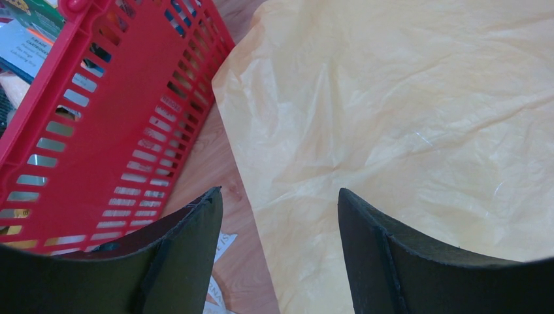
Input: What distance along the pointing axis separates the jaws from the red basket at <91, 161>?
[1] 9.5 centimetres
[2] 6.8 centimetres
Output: [1] 9.5 centimetres
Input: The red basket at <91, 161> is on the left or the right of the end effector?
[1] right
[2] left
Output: [2] left
